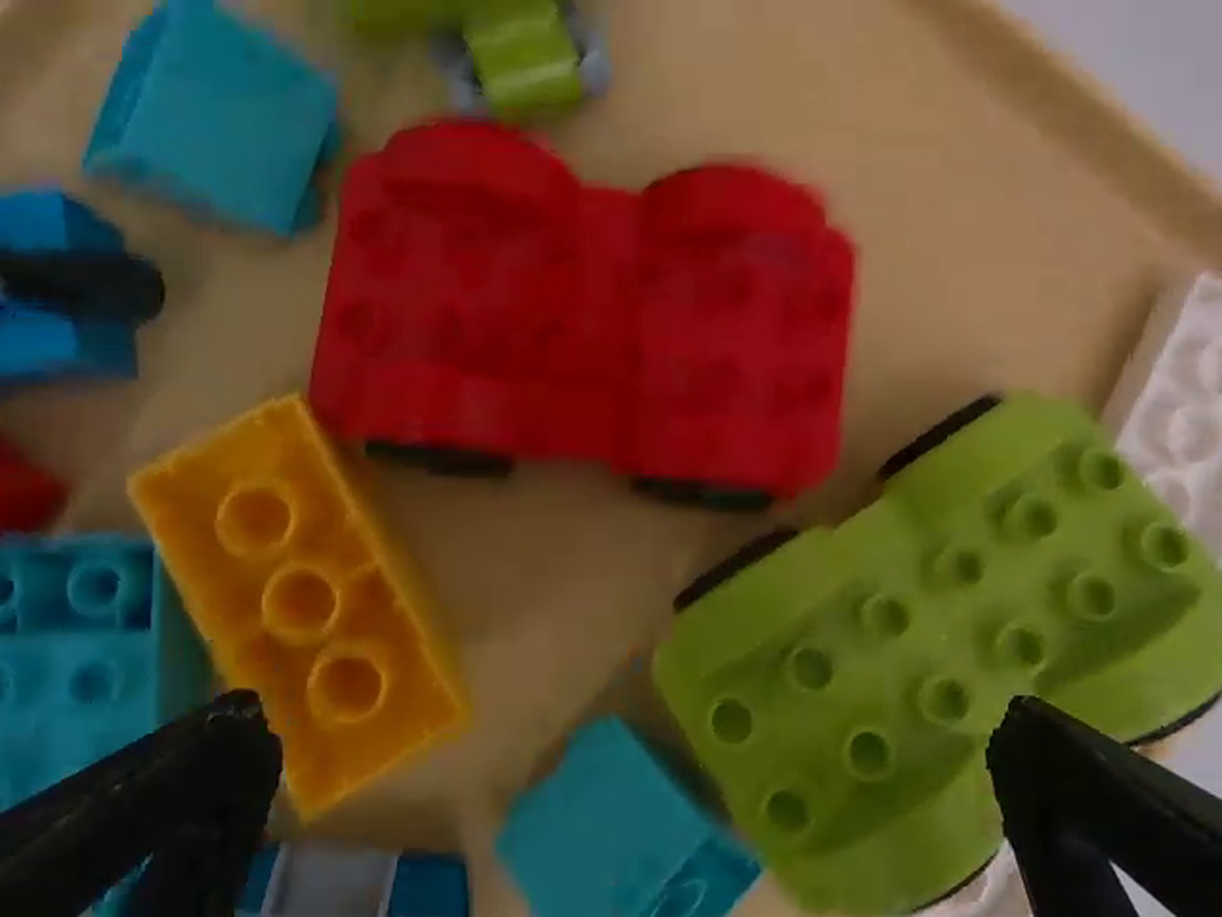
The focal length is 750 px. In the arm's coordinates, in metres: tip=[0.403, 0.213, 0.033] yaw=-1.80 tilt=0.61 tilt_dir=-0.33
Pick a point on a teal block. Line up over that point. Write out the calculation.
Teal block: pixel (77, 642)
Where the gripper would land: (610, 678)
Gap right in the picture ≈ -0.091 m
Gap up in the picture ≈ 0.010 m
Picture right, in the arm's axes = (cos(yaw), sin(yaw)) = (cos(-1.80), sin(-1.80)) = (-0.227, -0.974)
Picture up, in the arm's axes = (-sin(yaw), cos(yaw)) = (0.974, -0.227)
Move = gap right × picture right + gap up × picture up = -0.091 × (-0.227, -0.974) + 0.010 × (0.974, -0.227) = (0.030, 0.086) m
Target = tip + move = (0.403, 0.213) + (0.030, 0.086) = (0.433, 0.299) m
Length of the move = √(0.030² + 0.086²) = 0.091 m
Already lined up (within 0.02 m)? 0.091 ≥ 0.02, so no
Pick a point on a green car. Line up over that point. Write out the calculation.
Green car: pixel (917, 671)
Where the gripper would land: (610, 678)
Gap right in the picture ≈ 0.050 m
Gap up in the picture ≈ 0.005 m
Picture right, in the arm's axes = (cos(yaw), sin(yaw)) = (cos(-1.80), sin(-1.80)) = (-0.227, -0.974)
Picture up, in the arm's axes = (-sin(yaw), cos(yaw)) = (0.974, -0.227)
Move = gap right × picture right + gap up × picture up = 0.050 × (-0.227, -0.974) + 0.005 × (0.974, -0.227) = (-0.006, -0.050) m
Target = tip + move = (0.403, 0.213) + (-0.006, -0.050) = (0.397, 0.163) m
Length of the move = √((-0.006)² + (-0.050)²) = 0.050 m
Already lined up (within 0.02 m)? 0.050 ≥ 0.02, so no
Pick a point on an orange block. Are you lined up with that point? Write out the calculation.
Orange block: pixel (296, 602)
Where the gripper would land: (610, 678)
Gap right in the picture ≈ -0.055 m
Gap up in the picture ≈ 0.016 m
Picture right, in the arm's axes = (cos(yaw), sin(yaw)) = (cos(-1.80), sin(-1.80)) = (-0.227, -0.974)
Picture up, in the arm's axes = (-sin(yaw), cos(yaw)) = (0.974, -0.227)
Move = gap right × picture right + gap up × picture up = -0.055 × (-0.227, -0.974) + 0.016 × (0.974, -0.227) = (0.028, 0.050) m
Target = tip + move = (0.403, 0.213) + (0.028, 0.050) = (0.431, 0.263) m
Length of the move = √(0.028² + 0.050²) = 0.057 m
Lined up (within 0.02 m)? 0.057 ≥ 0.02, so no
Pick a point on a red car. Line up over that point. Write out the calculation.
Red car: pixel (583, 318)
Where the gripper would land: (610, 678)
Gap right in the picture ≈ -0.006 m
Gap up in the picture ≈ 0.065 m
Picture right, in the arm's axes = (cos(yaw), sin(yaw)) = (cos(-1.80), sin(-1.80)) = (-0.227, -0.974)
Picture up, in the arm's axes = (-sin(yaw), cos(yaw)) = (0.974, -0.227)
Move = gap right × picture right + gap up × picture up = -0.006 × (-0.227, -0.974) + 0.065 × (0.974, -0.227) = (0.065, -0.009) m
Target = tip + move = (0.403, 0.213) + (0.065, -0.009) = (0.468, 0.204) m
Length of the move = √(0.065² + (-0.009)²) = 0.066 m
Already lined up (within 0.02 m)? 0.066 ≥ 0.02, so no
